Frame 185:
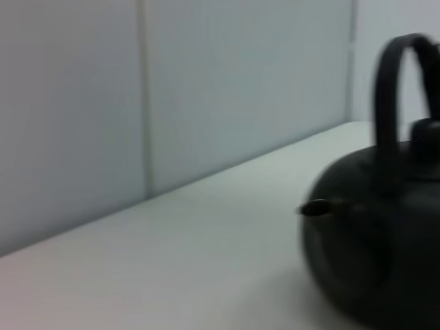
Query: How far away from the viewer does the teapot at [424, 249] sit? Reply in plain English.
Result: By my estimate, the teapot at [424, 249] is 0.284 meters from the camera.
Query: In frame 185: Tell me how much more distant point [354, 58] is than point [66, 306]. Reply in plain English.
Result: Compared with point [66, 306], point [354, 58] is farther from the lens by 0.466 meters.
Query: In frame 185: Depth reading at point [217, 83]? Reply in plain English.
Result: The camera depth at point [217, 83] is 0.607 meters.
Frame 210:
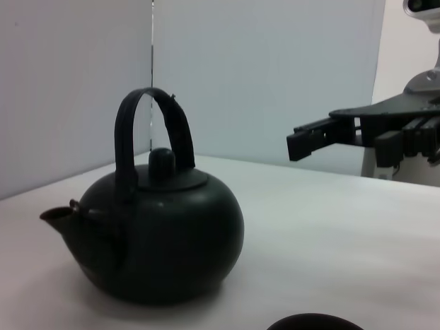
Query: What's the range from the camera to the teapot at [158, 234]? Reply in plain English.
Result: Looking through the camera, the teapot at [158, 234] is about 0.286 meters away.
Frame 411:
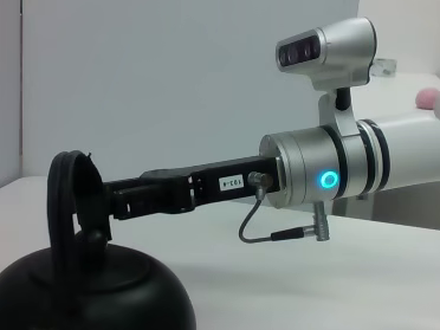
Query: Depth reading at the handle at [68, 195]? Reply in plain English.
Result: The camera is separated from the handle at [68, 195] by 0.407 meters.
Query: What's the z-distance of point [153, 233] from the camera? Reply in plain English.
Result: From where the picture was taken, point [153, 233] is about 0.753 meters away.
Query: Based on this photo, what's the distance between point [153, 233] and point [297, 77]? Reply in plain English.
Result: As the crow flies, point [153, 233] to point [297, 77] is 0.253 meters.
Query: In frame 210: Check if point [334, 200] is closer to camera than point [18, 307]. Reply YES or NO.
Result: NO
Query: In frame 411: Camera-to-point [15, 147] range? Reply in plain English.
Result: The picture puts point [15, 147] at a depth of 0.909 meters.
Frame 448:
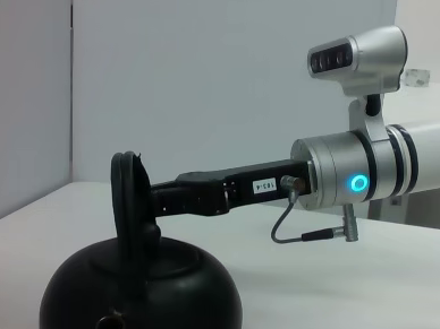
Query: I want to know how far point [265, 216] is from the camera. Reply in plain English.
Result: Point [265, 216] is at a depth of 0.845 meters.
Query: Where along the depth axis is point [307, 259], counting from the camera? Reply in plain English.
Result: In camera coordinates, point [307, 259] has a depth of 0.712 meters.
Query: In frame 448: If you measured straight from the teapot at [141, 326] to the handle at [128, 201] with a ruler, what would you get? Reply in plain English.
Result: Taking depth into account, the teapot at [141, 326] and the handle at [128, 201] are 0.079 meters apart.
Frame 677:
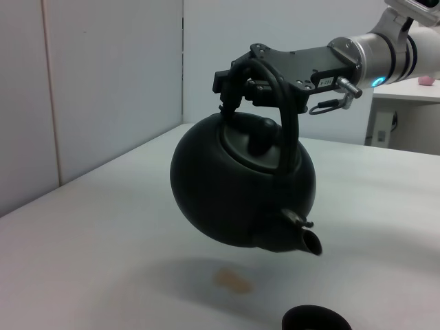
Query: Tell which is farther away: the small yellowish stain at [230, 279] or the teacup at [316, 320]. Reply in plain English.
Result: When the small yellowish stain at [230, 279] and the teacup at [316, 320] are compared by camera distance, the farther is the small yellowish stain.
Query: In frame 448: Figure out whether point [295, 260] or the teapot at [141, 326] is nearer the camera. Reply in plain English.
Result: Between the teapot at [141, 326] and point [295, 260], the lens is nearest to the teapot at [141, 326].
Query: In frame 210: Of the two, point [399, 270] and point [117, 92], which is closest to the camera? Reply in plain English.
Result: In the comparison between point [399, 270] and point [117, 92], the closer to the camera is point [399, 270].
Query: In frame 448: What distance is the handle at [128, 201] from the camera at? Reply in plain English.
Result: The estimated depth of the handle at [128, 201] from the camera is 0.431 meters.
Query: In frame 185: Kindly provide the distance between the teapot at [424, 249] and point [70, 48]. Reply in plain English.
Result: The distance of the teapot at [424, 249] from point [70, 48] is about 0.306 meters.
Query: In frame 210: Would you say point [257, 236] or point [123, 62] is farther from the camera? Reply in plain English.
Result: Of the pair point [257, 236] and point [123, 62], the one farther out is point [123, 62].
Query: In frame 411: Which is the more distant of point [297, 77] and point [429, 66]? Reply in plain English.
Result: Of point [297, 77] and point [429, 66], the more remote from the camera is point [429, 66].
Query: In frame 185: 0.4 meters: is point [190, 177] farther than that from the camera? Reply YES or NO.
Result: YES
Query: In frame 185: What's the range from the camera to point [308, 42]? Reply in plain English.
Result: Looking through the camera, point [308, 42] is about 0.735 meters away.
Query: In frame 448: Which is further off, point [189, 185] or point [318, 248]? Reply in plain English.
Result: Comparing point [189, 185] with point [318, 248], the object at greater depth is point [318, 248].
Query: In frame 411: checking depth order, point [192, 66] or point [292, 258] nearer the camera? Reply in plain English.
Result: Comparing how far point [192, 66] and point [292, 258] are from the camera, the nearer is point [292, 258].
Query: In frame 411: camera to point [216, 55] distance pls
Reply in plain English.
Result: Point [216, 55] lies at roughly 0.851 meters from the camera.
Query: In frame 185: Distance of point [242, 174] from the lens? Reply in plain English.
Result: The estimated depth of point [242, 174] from the camera is 0.621 meters.
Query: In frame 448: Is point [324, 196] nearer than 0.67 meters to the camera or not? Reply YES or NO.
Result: YES
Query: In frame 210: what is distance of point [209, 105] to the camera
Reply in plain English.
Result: From the lens, point [209, 105] is about 0.808 meters away.
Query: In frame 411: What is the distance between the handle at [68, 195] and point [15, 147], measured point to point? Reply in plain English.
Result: The Euclidean distance from the handle at [68, 195] to point [15, 147] measures 0.533 meters.
